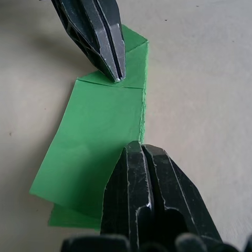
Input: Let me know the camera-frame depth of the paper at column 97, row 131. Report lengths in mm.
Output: About 111 mm.
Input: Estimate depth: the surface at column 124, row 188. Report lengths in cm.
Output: That's 6.3 cm.
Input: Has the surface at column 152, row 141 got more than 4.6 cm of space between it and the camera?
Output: yes
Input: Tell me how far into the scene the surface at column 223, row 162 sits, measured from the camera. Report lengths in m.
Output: About 0.102 m.
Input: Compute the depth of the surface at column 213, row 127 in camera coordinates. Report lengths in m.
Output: The depth is 0.112 m.
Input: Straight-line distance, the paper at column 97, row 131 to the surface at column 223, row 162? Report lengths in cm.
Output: roughly 6.7 cm
